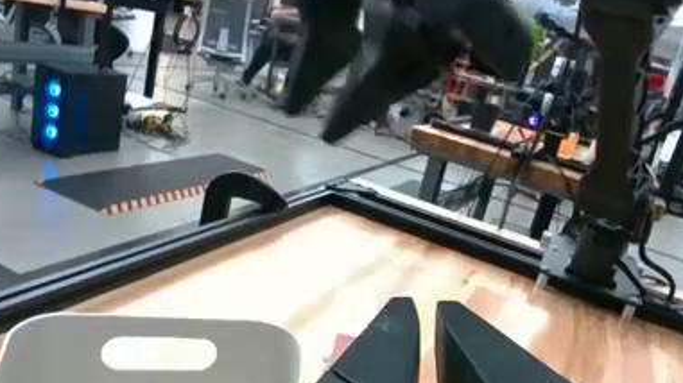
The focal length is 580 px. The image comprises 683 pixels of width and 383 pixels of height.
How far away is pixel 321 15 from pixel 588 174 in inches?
17.10

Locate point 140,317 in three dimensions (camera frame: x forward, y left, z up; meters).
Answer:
(0.296, 0.101, -0.064)

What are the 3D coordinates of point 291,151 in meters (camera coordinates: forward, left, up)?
(4.744, 0.396, 0.318)

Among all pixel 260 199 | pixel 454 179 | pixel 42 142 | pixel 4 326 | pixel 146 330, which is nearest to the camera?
pixel 146 330

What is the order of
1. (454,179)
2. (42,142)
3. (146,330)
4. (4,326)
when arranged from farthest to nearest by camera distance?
(42,142), (454,179), (4,326), (146,330)

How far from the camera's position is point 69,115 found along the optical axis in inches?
137.17

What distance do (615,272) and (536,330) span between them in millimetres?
197

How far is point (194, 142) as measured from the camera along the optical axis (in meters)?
4.363

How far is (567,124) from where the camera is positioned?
1772 mm

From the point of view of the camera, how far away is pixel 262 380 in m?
0.314

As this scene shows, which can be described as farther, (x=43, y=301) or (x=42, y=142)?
(x=42, y=142)

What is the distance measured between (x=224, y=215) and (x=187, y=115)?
4.552 m

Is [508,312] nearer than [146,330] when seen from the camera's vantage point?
No

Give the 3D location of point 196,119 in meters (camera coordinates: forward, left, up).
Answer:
(5.025, 1.213, 0.604)

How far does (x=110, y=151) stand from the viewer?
3.777 meters

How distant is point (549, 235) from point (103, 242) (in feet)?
7.285

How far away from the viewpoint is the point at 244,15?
196.55 inches

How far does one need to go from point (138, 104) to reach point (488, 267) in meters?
4.048

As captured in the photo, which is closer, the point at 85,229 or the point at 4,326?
the point at 4,326

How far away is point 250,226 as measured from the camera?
0.669 metres

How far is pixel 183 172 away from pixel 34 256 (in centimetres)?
139.8

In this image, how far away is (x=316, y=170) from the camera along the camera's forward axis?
4.335 m

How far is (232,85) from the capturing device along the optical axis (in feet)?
18.327
